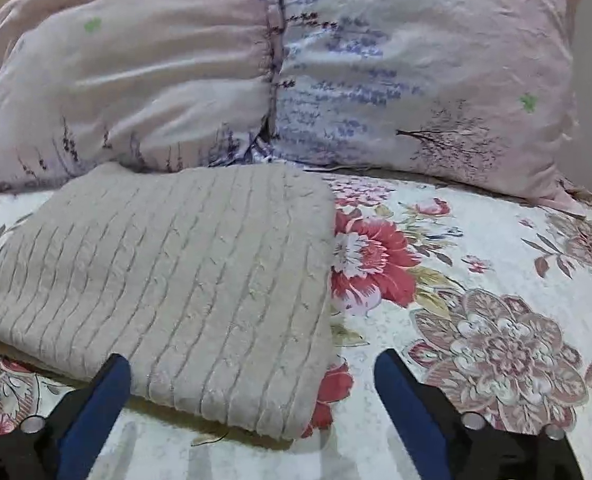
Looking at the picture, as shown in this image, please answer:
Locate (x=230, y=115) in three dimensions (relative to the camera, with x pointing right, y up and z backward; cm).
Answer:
(-7.0, 14.2, -34.4)

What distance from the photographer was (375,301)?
221 mm

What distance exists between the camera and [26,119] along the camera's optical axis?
0.299 meters

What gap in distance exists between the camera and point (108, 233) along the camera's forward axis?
18.9 centimetres

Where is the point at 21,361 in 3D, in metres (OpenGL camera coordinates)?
(-0.186, -0.081, -0.153)

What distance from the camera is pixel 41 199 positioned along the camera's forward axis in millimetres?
346

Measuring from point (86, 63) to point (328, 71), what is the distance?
0.910 ft

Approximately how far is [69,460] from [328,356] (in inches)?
4.80

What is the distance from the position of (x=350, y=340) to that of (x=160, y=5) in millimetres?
383

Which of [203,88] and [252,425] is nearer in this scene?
[252,425]

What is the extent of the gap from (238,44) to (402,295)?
31.5 cm

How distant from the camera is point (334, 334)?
0.197 meters

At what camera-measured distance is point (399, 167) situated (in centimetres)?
37.9

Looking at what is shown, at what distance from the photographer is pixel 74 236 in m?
0.184

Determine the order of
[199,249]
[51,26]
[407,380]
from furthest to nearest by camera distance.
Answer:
[51,26]
[199,249]
[407,380]

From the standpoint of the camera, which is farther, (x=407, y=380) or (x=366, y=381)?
(x=366, y=381)

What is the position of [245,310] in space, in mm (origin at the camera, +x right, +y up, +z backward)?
(-25, -36, -162)

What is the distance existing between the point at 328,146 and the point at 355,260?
168 millimetres

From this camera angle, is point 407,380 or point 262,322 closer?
point 407,380

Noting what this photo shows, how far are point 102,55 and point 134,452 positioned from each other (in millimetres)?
384

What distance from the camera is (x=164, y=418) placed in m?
0.144

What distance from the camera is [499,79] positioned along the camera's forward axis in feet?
0.956

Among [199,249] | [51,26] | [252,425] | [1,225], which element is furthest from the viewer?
[1,225]
